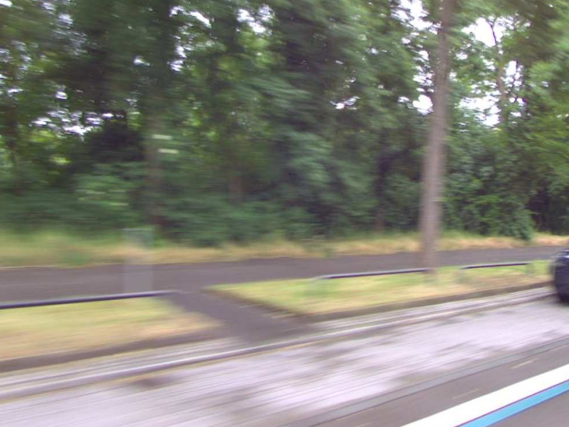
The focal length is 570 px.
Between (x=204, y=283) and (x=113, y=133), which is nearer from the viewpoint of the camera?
(x=204, y=283)

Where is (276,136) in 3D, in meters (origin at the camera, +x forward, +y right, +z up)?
(14.70, -0.20, 1.91)

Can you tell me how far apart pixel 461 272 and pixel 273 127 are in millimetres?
5913

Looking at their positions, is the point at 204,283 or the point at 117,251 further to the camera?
the point at 117,251

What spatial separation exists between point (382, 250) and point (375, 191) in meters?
4.03

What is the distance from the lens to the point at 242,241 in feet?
48.3

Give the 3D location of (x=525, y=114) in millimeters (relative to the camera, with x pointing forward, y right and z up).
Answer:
(24389, 10152, 4024)

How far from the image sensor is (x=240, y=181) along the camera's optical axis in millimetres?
17416

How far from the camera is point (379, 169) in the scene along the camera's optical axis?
68.0 feet

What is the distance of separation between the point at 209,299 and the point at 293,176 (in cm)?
805

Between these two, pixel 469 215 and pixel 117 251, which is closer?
pixel 117 251

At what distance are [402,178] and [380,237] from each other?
8.15 metres

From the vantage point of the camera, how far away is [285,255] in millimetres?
14907

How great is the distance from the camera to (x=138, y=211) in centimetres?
1566

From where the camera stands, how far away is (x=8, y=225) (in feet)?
42.0

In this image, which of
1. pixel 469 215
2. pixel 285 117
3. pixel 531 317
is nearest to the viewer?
pixel 531 317

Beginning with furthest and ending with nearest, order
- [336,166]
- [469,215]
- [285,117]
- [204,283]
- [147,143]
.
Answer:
[469,215], [336,166], [285,117], [147,143], [204,283]

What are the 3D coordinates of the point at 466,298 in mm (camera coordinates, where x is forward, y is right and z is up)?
(10088, 3187, -1435)

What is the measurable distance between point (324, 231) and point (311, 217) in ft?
2.80

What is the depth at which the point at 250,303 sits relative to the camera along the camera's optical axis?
881 cm

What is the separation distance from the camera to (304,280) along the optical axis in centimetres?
1023

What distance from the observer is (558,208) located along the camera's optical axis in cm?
3517

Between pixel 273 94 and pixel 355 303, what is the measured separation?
22.8ft
